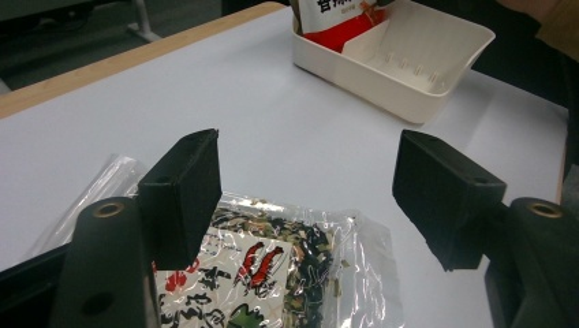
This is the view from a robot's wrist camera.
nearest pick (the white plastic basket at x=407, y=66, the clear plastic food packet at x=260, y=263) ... the clear plastic food packet
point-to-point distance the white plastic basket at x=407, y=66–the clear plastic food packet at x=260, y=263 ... 385 mm
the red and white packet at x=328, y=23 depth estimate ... 387 mm
